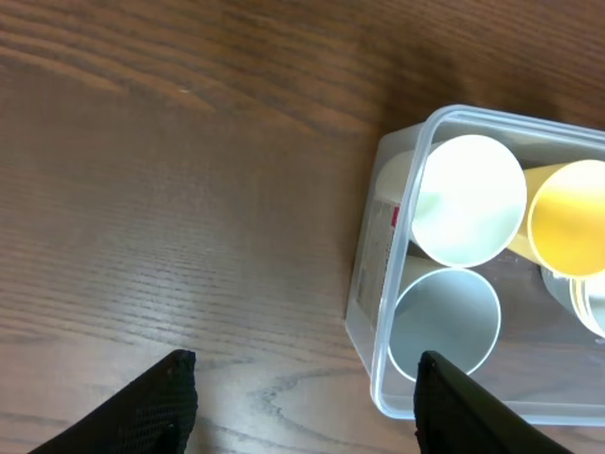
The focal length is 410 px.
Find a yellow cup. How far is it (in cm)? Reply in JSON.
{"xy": [577, 231], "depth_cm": 27.9}
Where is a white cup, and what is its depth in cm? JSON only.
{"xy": [449, 307], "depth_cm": 29.1}
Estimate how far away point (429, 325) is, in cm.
30.2
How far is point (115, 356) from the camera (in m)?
0.307
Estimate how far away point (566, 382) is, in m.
0.390
